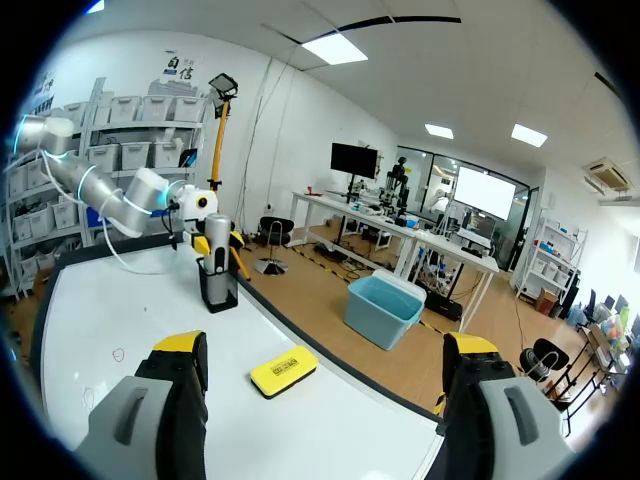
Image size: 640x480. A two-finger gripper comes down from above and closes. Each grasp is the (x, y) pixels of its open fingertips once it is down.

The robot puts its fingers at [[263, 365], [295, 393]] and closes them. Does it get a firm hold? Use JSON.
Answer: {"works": true}

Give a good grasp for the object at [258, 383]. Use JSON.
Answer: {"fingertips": [[264, 360], [294, 400]]}

